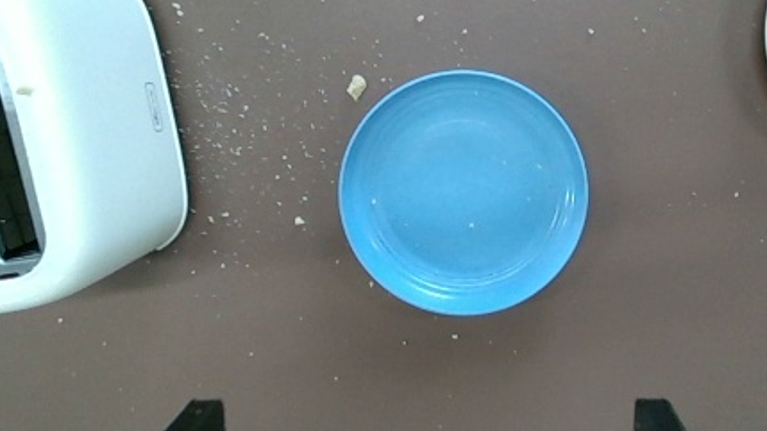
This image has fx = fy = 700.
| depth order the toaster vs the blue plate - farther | blue plate |
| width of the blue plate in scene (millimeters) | 197 |
